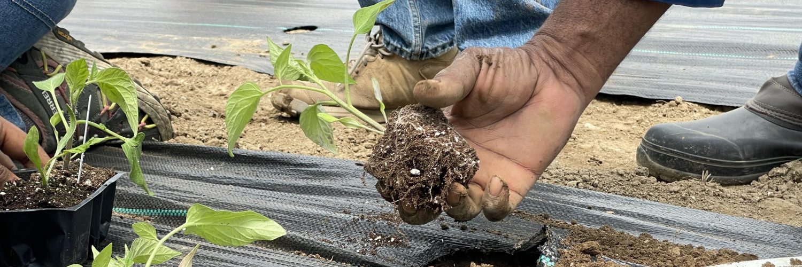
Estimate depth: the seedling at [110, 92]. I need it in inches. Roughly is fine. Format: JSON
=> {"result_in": 23}
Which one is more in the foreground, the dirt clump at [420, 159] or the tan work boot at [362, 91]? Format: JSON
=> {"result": "dirt clump"}
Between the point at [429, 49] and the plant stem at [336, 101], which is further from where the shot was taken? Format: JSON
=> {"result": "point at [429, 49]"}
